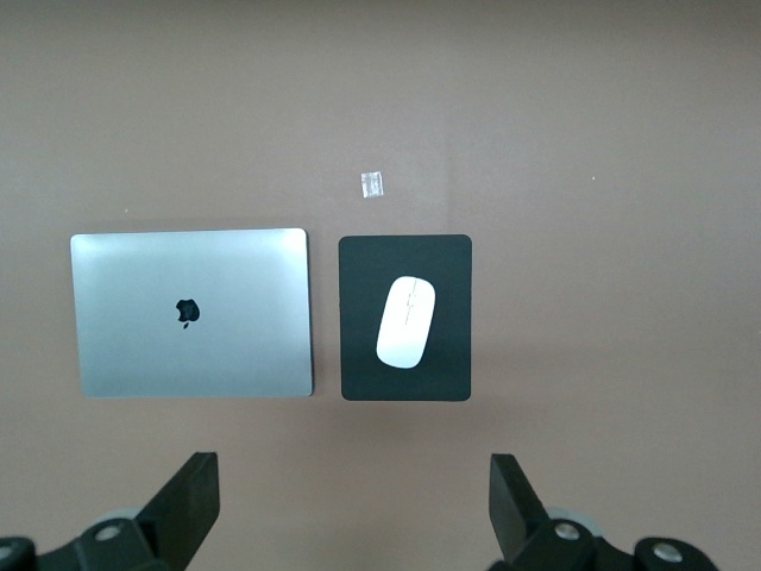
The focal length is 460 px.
| gripper translation to the mouse (metres; use signs: + is right and down and forward) | (+0.039, -0.002, +0.394) |
